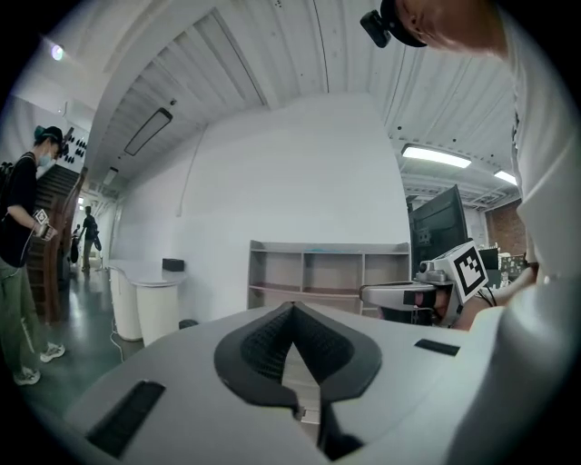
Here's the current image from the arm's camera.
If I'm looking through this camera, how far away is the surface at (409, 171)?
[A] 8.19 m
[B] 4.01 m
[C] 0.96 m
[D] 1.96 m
[D]
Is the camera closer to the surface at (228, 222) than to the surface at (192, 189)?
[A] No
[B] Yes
[B]
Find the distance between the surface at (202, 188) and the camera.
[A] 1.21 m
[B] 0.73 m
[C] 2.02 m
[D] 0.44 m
[A]
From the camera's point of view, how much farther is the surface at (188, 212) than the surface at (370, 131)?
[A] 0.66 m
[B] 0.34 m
[B]
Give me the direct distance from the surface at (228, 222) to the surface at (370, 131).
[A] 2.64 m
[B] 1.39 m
[B]
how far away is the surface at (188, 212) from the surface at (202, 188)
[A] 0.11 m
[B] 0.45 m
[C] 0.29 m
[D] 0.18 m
[C]
